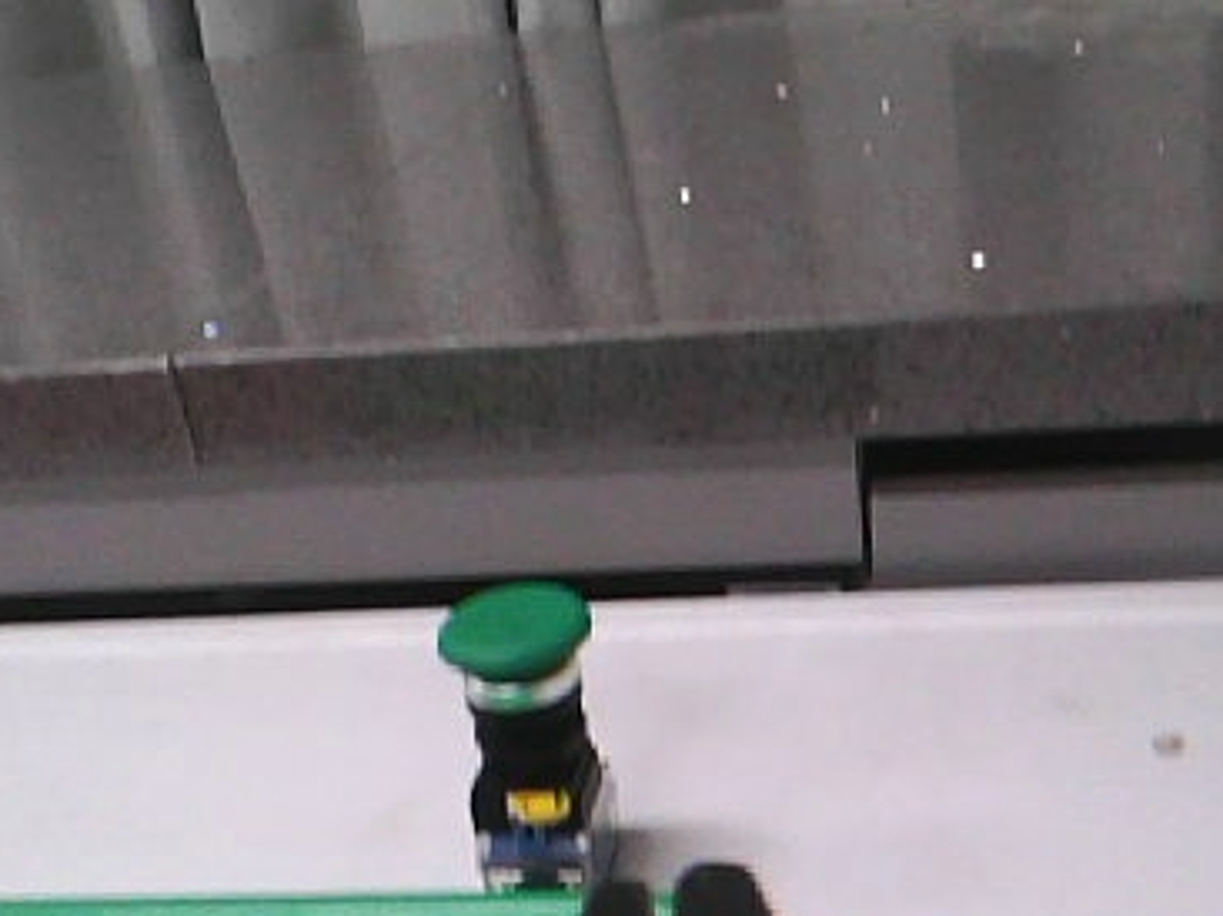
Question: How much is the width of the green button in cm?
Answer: About 3.6 cm.

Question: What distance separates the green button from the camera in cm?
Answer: About 39.9 cm.

